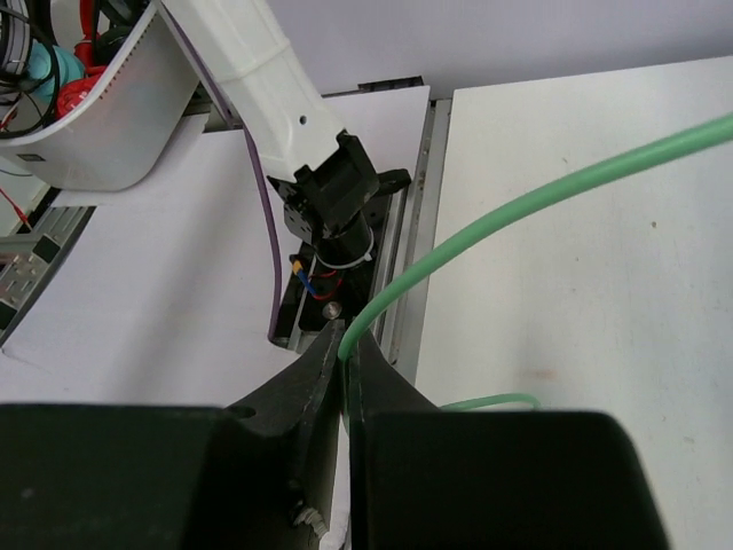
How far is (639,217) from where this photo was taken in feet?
1.403

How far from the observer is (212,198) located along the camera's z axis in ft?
2.053

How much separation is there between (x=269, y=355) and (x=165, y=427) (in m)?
0.433

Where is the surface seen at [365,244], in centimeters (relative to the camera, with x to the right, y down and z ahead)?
(-0.1, -3.8, 46.2)

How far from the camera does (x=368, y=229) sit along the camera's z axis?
46.0 cm

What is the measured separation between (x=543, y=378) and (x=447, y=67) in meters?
0.454

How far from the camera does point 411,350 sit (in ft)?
1.368

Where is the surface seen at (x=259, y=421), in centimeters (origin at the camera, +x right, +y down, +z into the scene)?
(-1.7, 2.1, 6.9)

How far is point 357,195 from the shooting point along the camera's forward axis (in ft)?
1.253

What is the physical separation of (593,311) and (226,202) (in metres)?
0.471

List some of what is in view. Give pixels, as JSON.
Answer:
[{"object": "pale-green cord", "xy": [538, 201]}]

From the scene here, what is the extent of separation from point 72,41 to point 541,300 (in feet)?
2.578

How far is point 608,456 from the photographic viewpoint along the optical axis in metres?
0.033

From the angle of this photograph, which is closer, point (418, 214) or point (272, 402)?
point (272, 402)

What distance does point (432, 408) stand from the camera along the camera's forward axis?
81mm

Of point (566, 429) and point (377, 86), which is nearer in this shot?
point (566, 429)

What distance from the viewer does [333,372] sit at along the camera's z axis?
10.1 cm

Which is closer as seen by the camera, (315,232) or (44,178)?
(315,232)
